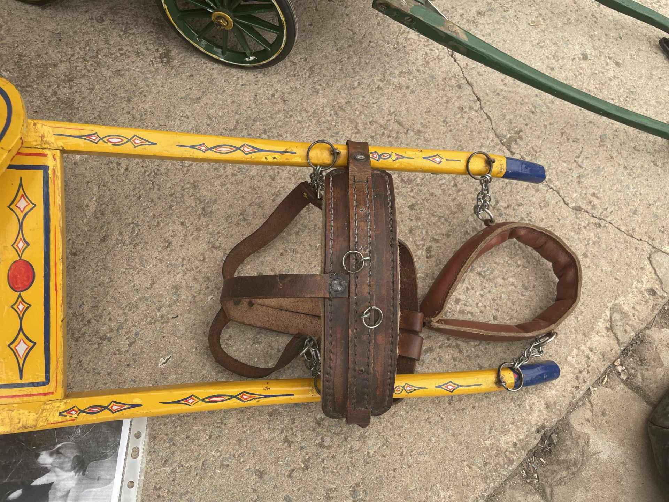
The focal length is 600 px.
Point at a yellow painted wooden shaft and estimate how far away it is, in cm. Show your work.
Pixel: (241, 150)
Opposite edges: (23, 136), (505, 167)
Span in the image = sqrt((505 - 23)^2 + (167 - 136)^2) = 483 px
Actual span ≈ 34.8 cm
Distance from the camera = focal length * actual span / span in the image = 600 * 34.8 / 483 = 43.2 cm
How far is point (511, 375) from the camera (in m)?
0.480
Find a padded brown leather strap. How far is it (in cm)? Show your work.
Pixel: (367, 292)
Opposite edges: (359, 424), (361, 143)
Span in the image = sqrt((361 - 359)^2 + (424 - 143)^2) = 281 px
Actual span ≈ 19.2 cm
Distance from the camera = focal length * actual span / span in the image = 600 * 19.2 / 281 = 41.0 cm
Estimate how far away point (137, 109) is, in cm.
56.7
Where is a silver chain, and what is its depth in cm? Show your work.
Pixel: (484, 191)
Opposite edges: (480, 152), (486, 226)
Span in the image = sqrt((486 - 480)^2 + (226 - 152)^2) = 74 px
Actual span ≈ 6.1 cm
Distance from the camera = focal length * actual span / span in the image = 600 * 6.1 / 74 = 49.5 cm
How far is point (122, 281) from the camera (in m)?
0.517
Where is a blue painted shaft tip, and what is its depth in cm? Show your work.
Pixel: (539, 373)
Opposite edges: (516, 379), (559, 367)
Span in the image = sqrt((559 - 516)^2 + (379 - 367)^2) = 45 px
Actual span ≈ 3.8 cm
Distance from the camera = focal length * actual span / span in the image = 600 * 3.8 / 45 = 50.7 cm
